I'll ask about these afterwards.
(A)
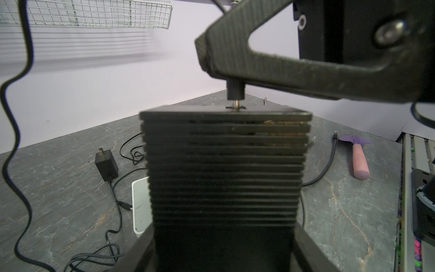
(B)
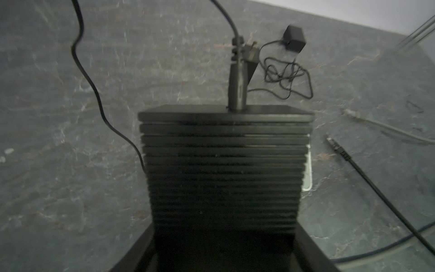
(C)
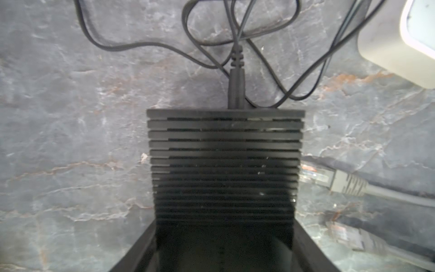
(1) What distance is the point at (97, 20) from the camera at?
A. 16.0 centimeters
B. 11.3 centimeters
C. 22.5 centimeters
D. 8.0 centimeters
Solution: D.
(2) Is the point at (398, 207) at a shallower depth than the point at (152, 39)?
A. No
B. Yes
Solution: A.
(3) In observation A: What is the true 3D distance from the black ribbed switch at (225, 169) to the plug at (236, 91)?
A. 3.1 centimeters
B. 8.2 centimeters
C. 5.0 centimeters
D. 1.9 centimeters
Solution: A.
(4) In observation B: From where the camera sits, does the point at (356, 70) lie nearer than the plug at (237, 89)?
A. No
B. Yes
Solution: A.
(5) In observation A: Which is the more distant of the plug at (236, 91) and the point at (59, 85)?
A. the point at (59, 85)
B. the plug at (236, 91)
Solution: A.
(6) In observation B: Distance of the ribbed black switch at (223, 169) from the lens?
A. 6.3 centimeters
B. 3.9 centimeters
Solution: A.
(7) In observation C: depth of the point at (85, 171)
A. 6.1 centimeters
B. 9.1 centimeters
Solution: B.
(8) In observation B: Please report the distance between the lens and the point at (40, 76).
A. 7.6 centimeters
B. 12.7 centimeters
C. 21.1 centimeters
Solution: C.
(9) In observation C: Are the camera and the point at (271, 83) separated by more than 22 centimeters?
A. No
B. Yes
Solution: A.
